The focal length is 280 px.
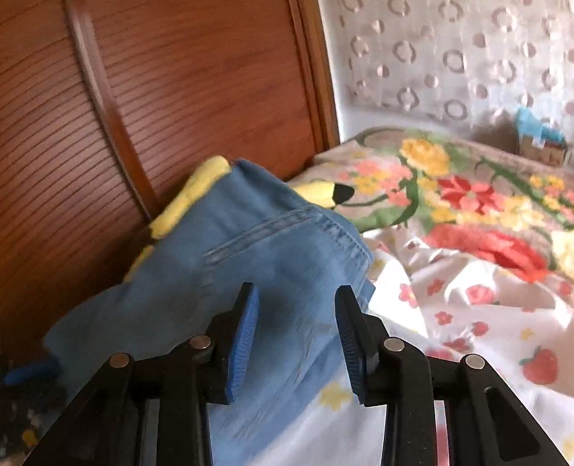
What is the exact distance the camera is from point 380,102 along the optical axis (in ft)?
5.41

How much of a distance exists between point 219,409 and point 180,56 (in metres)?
0.70

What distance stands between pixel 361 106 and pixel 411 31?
2.252 ft

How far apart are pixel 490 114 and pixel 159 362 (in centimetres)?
181.7

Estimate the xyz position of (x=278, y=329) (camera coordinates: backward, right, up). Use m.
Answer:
(-0.135, -0.005, -0.050)

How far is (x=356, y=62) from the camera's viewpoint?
1.55m

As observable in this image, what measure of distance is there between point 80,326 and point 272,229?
174 mm

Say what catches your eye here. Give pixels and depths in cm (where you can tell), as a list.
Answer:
- plush toy (196, 192)
- flowered bedsheet (483, 326)
- small box (541, 143)
- pants (259, 254): 16.2 cm

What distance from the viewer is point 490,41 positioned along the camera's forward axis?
898mm

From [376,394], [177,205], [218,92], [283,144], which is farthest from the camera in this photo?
[283,144]

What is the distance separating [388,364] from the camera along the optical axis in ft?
0.24

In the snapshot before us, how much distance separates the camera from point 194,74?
0.58 metres

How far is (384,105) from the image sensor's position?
1643 mm

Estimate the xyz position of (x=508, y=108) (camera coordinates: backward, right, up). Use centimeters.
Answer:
(-107.4, 127.2, 70.0)

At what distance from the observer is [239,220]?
0.18m

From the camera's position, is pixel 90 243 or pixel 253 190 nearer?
pixel 253 190

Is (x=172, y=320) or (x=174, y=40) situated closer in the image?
(x=172, y=320)

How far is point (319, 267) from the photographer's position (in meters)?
0.15
